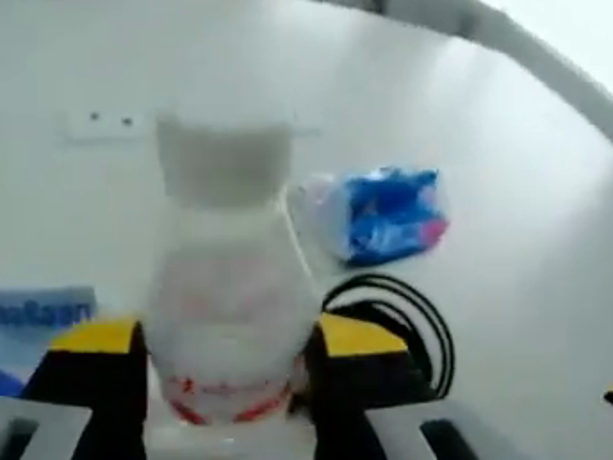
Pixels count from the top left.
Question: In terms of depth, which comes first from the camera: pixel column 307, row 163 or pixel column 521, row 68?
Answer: Pixel column 307, row 163.

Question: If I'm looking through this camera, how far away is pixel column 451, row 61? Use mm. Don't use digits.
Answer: Nine hundred thirty-three millimetres.

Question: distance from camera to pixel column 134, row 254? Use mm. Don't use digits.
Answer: Two hundred thirty-five millimetres.

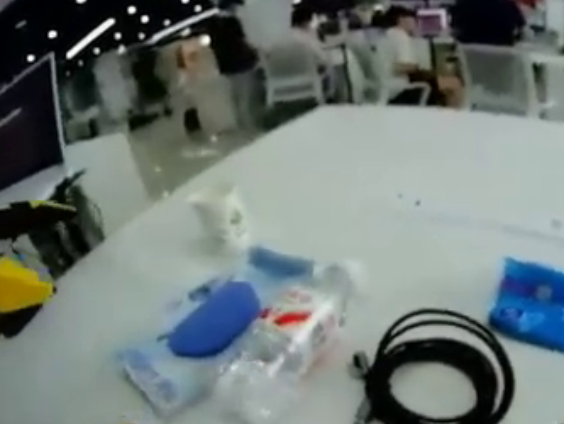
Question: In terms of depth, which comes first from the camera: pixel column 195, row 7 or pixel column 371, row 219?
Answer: Pixel column 371, row 219.

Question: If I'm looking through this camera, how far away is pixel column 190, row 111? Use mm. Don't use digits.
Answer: Five thousand eighty-three millimetres.

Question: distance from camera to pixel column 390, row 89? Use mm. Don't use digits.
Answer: Two thousand three hundred twenty-one millimetres.

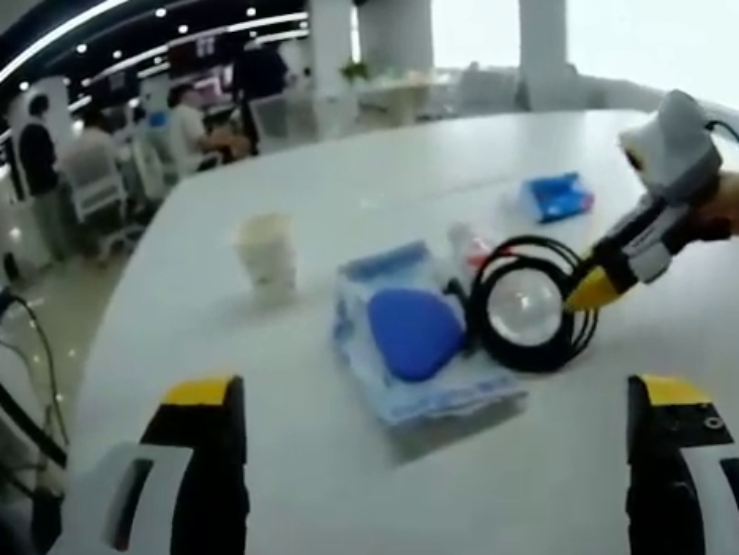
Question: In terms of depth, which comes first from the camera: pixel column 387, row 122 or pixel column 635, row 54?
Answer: Pixel column 635, row 54.

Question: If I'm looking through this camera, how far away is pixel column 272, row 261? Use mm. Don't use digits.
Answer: Three hundred twenty-five millimetres.

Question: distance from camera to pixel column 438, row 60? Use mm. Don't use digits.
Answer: Three thousand seven hundred ninety-one millimetres.

